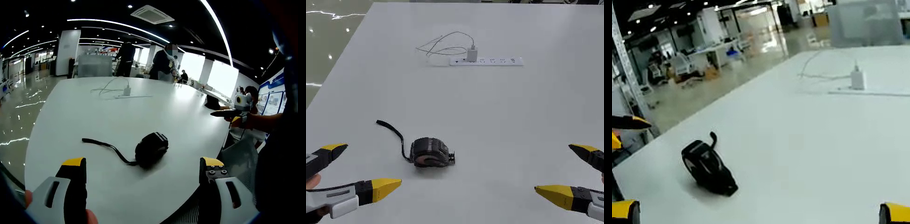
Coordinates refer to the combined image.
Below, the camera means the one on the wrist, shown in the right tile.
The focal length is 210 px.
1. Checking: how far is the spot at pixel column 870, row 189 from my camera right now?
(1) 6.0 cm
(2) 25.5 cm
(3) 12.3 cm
(2) 25.5 cm
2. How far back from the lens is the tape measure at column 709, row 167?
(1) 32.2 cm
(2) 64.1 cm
(1) 32.2 cm
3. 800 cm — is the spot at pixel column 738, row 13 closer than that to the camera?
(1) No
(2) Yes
(2) Yes
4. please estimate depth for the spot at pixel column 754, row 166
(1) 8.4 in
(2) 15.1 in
(2) 15.1 in
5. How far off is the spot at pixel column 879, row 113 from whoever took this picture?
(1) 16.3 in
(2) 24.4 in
(1) 16.3 in
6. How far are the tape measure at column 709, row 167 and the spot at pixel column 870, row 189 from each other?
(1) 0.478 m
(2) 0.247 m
(2) 0.247 m
